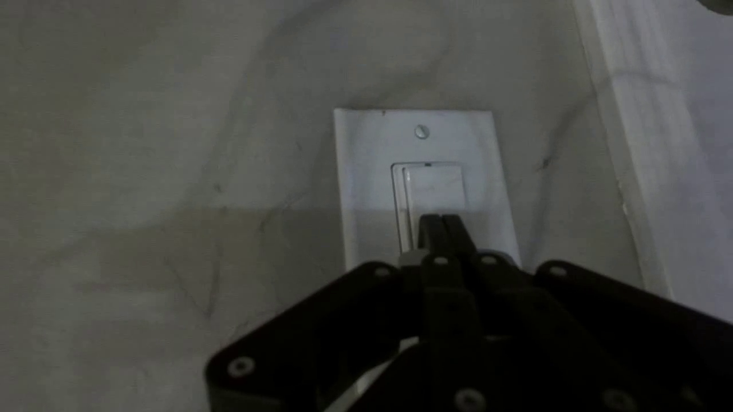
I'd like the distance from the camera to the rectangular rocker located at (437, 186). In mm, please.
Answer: 190 millimetres
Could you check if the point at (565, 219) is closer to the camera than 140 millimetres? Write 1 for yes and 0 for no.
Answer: 0
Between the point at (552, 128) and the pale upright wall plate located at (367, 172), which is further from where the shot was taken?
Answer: the point at (552, 128)
